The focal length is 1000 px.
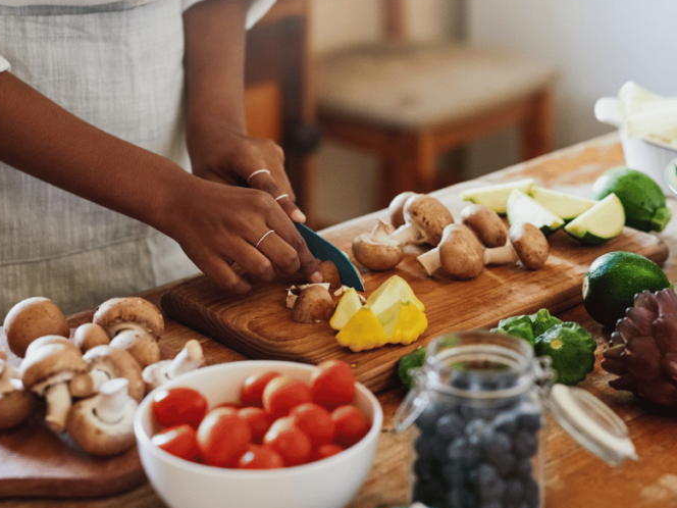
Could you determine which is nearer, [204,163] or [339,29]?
[204,163]

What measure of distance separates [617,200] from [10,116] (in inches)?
31.6

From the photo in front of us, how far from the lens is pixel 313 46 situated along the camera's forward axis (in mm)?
3451

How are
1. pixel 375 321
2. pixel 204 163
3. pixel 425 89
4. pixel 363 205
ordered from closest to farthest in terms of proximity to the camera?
pixel 375 321
pixel 204 163
pixel 425 89
pixel 363 205

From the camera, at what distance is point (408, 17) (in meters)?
3.73

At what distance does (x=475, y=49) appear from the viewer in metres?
3.40

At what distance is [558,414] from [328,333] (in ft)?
1.22

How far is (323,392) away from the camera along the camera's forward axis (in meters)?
0.88

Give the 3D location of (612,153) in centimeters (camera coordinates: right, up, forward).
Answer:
(50, 19, 182)

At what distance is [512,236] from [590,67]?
2.31 m

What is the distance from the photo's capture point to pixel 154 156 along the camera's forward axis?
125cm

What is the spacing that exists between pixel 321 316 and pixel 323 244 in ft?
0.40

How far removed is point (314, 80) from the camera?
10.5 feet

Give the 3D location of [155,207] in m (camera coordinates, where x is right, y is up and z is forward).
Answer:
(-0.22, 0.06, 1.23)

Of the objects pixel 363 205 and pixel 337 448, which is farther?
pixel 363 205

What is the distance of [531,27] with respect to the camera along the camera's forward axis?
356 cm

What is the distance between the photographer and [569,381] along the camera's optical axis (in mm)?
1043

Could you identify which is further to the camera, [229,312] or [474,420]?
[229,312]

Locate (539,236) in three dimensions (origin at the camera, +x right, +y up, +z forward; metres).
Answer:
(0.26, 0.02, 1.30)

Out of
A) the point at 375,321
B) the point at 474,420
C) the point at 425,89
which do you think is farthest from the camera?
the point at 425,89

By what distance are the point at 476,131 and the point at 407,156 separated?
0.91 ft

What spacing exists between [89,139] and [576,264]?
647mm

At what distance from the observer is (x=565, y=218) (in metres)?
1.40
